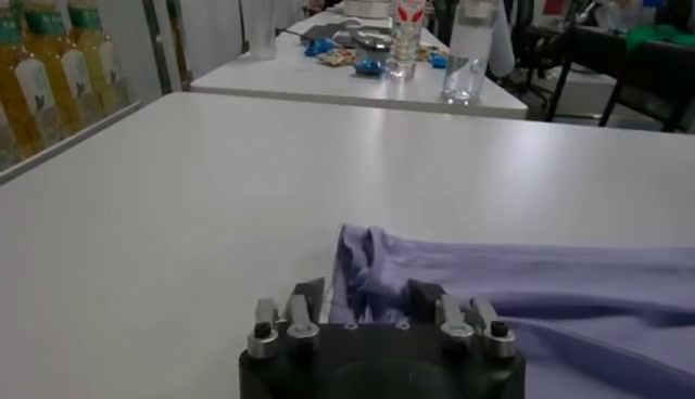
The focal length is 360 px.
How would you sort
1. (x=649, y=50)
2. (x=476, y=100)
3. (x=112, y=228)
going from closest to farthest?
1. (x=112, y=228)
2. (x=476, y=100)
3. (x=649, y=50)

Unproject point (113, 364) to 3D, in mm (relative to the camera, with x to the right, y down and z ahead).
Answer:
(-120, 82, 182)

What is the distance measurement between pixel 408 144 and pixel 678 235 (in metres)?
0.27

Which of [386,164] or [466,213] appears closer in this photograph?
[466,213]

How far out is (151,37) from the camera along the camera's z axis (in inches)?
66.22

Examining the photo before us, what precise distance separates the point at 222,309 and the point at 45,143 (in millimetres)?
476

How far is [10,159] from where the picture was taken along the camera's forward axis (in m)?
0.46

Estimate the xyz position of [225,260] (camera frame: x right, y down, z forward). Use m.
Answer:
(-0.086, 0.039, 0.252)

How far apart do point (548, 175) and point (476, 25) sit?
0.31m

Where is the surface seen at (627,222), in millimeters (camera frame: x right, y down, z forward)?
(254, 16, 322)

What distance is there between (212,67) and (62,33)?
196.3cm

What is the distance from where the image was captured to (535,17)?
4.36 m

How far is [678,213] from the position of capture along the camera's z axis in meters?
0.34

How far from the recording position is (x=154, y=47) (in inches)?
67.35

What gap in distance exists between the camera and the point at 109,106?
615mm

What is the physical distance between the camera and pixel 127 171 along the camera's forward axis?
1.134 feet

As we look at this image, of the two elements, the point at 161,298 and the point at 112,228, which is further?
the point at 112,228

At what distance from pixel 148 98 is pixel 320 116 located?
154.3 cm

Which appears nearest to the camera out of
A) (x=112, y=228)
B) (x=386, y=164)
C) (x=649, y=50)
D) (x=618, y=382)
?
(x=618, y=382)

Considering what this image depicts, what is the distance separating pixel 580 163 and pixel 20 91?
28.01 inches

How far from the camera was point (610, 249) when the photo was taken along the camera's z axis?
27.9 centimetres

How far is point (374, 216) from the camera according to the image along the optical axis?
31.0cm

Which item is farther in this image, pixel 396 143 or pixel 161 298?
pixel 396 143
